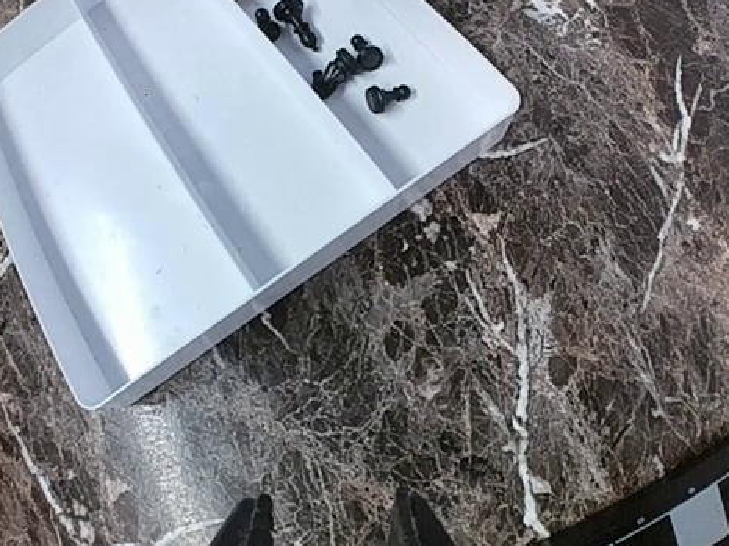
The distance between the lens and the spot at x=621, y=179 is two hundred seventy-five millimetres.
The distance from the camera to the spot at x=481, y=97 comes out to two hundred seventy-three millimetres.
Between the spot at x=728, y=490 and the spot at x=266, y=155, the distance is three hundred nine millimetres.
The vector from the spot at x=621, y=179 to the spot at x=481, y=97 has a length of ninety-two millimetres.
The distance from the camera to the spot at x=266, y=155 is two hundred eighty-five millimetres.
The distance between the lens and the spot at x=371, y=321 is two hundred sixty-six millimetres.
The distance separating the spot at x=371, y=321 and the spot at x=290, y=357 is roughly forty-four millimetres.
